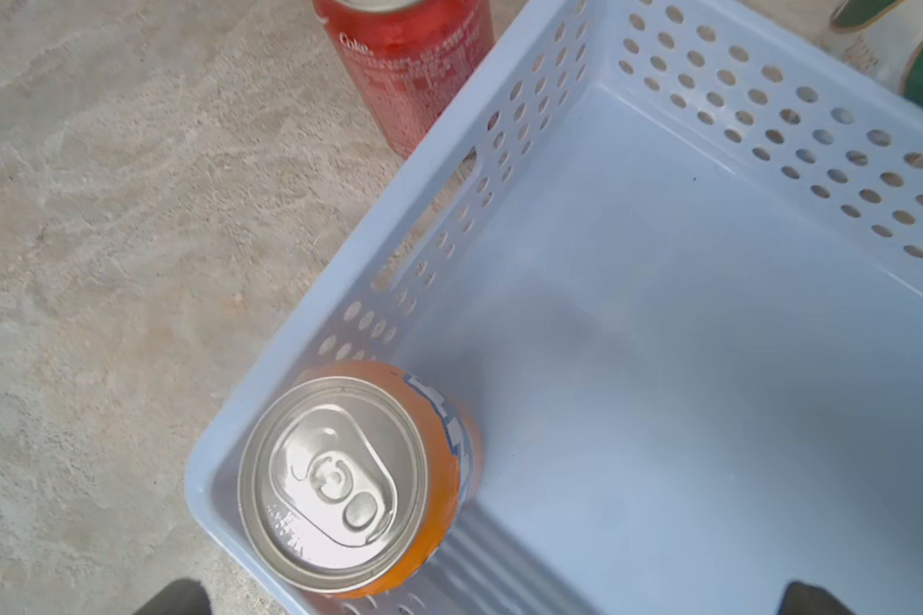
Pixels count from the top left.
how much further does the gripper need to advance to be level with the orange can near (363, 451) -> 6.6 centimetres.
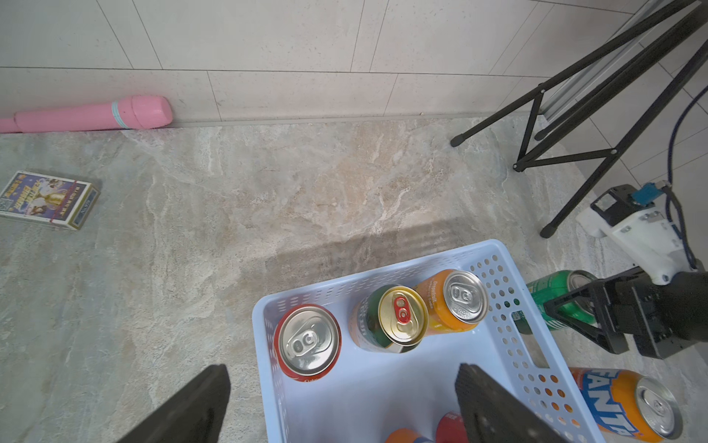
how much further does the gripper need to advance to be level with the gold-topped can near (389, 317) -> 11.5 centimetres.
